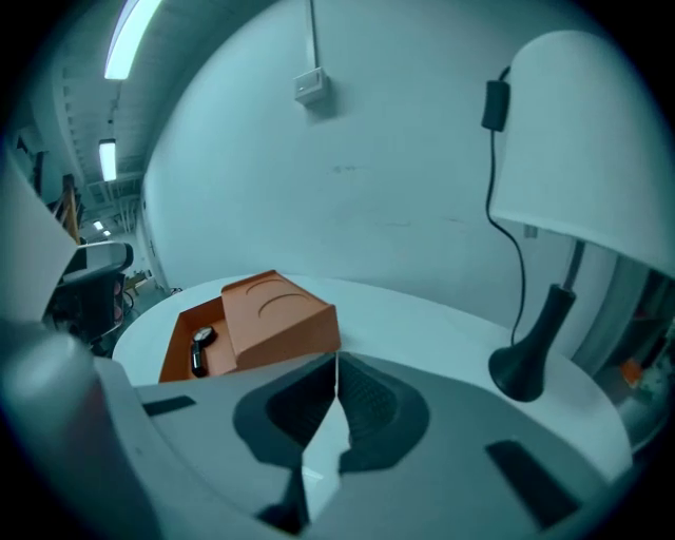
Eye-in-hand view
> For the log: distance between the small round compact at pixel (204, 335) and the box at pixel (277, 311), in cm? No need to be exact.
approx. 18 cm
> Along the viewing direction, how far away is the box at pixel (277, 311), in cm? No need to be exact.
approx. 23 cm
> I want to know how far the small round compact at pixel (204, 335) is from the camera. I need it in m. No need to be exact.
approx. 0.24 m
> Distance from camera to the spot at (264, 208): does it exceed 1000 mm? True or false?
false
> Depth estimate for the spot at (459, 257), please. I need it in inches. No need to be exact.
approx. 13 in
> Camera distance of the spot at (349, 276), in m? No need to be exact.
approx. 0.47 m
